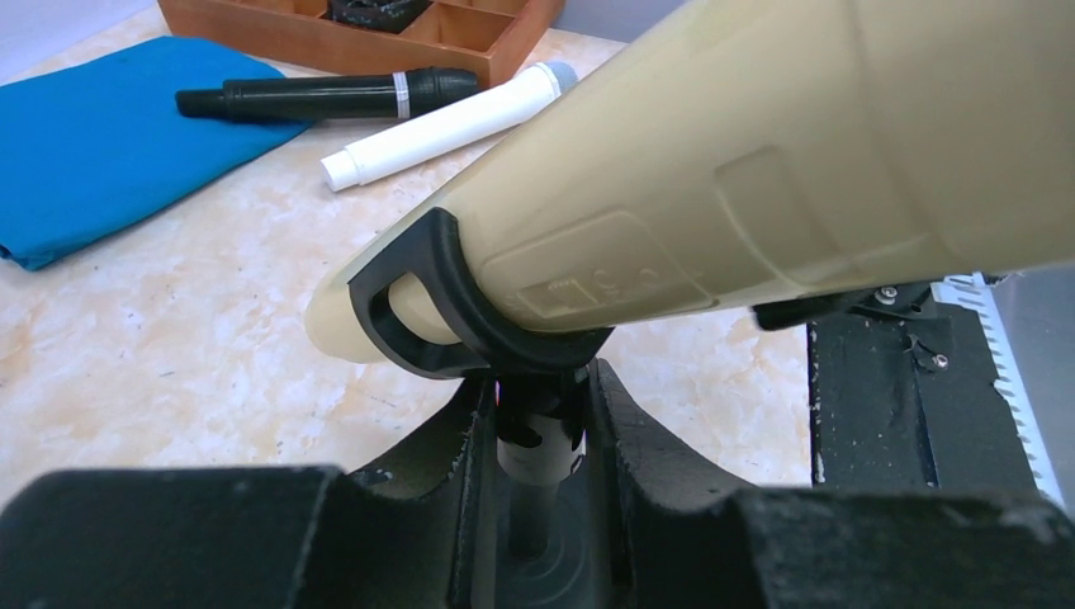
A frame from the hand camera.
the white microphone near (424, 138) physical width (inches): 1.3
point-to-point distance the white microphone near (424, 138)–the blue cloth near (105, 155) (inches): 8.9
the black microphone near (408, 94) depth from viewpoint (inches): 17.7
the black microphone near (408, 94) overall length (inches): 9.3
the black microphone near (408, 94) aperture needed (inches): 1.3
